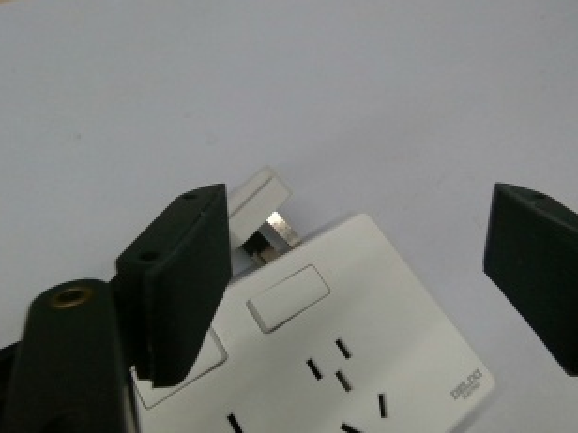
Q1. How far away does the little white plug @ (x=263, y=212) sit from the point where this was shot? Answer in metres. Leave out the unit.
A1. 0.161

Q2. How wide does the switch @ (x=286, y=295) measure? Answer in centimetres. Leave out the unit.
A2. 1.3

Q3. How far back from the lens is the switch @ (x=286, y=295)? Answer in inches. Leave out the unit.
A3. 6.0

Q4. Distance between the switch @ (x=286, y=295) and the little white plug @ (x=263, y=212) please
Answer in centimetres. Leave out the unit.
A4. 3.3

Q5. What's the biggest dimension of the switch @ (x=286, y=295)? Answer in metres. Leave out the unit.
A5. 0.029

